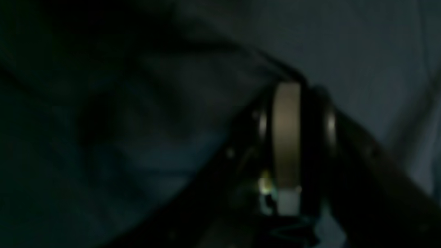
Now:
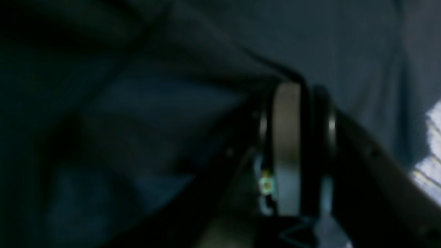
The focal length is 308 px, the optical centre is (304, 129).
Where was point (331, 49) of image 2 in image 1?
[415, 4]
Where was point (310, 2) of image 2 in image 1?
out of view
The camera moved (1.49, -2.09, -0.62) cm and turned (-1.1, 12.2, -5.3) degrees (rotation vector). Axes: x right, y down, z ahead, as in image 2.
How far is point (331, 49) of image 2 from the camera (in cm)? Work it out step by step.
Same point in image 1: (415, 4)
Lens distortion: small
With the camera's turn undone = (415, 4) rotated by (1.1, -12.2, 5.3) degrees = (356, 11)
Shift in y = 11 - 49 = -38 px
Pixels from centre = 11 - 129 = -118 px
Depth = (focal length * move down - pixels from centre * move ahead) / shift = (308 * (-2.09) - (-118) * (-0.62)) / (-38) = (-643.72 - 73.16) / (-38) = -716.88 / (-38) = 18.9 cm
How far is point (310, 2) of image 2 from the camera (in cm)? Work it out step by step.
Same point in image 1: out of view, so can't triangulate
Depth by eye: about 16.7 cm
